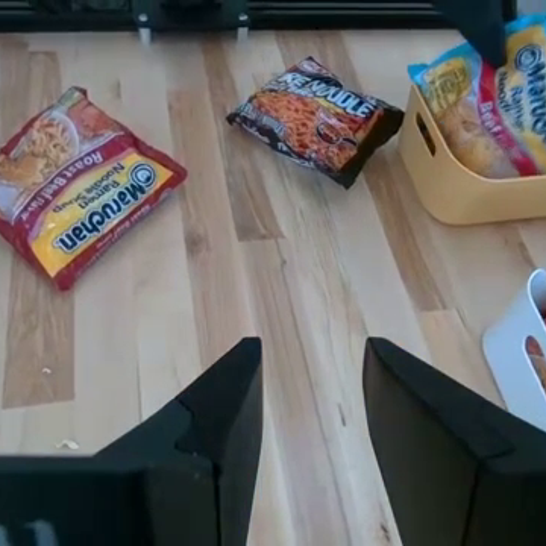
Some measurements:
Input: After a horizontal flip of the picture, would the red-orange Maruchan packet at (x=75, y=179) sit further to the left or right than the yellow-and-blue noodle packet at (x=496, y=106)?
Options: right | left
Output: right
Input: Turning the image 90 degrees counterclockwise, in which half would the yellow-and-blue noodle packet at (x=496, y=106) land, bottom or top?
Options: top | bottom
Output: top
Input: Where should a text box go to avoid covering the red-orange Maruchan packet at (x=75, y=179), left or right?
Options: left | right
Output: right
